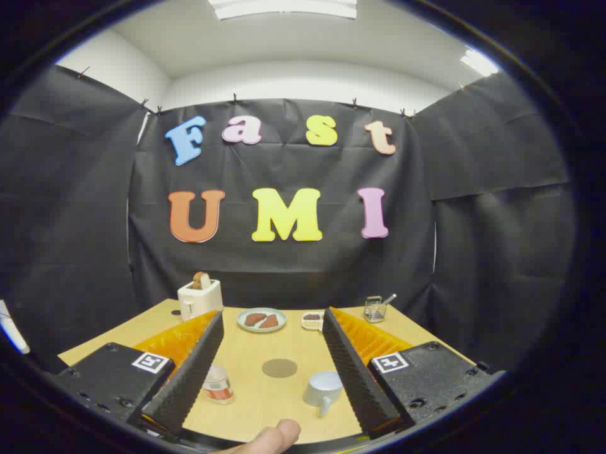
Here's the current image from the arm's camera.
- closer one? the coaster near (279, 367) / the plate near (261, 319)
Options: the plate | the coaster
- the coaster
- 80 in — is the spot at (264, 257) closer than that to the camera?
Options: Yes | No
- Yes
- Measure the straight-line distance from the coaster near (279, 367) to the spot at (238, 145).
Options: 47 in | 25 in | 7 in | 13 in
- 47 in
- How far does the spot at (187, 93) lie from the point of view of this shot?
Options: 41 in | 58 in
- 41 in
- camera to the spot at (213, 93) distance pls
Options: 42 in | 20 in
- 42 in
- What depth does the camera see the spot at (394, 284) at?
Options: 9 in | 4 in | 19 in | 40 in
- 40 in
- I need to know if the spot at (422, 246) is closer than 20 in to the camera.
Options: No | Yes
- No
